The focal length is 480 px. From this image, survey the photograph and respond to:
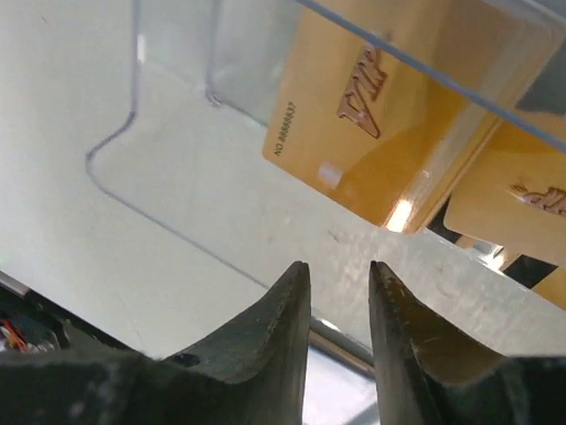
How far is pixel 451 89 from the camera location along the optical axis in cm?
13.1

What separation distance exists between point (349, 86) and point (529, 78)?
54 mm

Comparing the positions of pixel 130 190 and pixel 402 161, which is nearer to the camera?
pixel 402 161

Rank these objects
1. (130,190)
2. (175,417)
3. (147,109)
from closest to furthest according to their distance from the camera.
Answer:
(175,417) < (147,109) < (130,190)

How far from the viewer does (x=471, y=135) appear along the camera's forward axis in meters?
0.139

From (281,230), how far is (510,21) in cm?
13.8

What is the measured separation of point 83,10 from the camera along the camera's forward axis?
209 mm

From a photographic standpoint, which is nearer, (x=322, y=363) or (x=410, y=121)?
(x=410, y=121)

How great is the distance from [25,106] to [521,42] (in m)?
0.253

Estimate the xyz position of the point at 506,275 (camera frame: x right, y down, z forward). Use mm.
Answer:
(87, 25, 175)

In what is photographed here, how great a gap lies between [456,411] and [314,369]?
0.832ft

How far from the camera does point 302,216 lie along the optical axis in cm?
21.9

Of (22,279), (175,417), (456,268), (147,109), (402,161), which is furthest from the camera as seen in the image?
(22,279)

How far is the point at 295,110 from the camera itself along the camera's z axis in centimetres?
16.3

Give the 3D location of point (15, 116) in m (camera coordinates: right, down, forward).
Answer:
(-0.149, -0.054, 0.286)

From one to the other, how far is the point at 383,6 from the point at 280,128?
0.054 m

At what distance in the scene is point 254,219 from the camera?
237 millimetres

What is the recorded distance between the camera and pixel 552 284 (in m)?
0.166

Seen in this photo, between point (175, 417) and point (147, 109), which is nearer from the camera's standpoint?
point (175, 417)

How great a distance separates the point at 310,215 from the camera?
217 mm

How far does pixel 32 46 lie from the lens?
241 millimetres

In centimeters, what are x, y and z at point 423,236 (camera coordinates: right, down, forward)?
(5.8, 1.0, 19.1)

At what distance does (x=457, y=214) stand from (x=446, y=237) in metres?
0.017
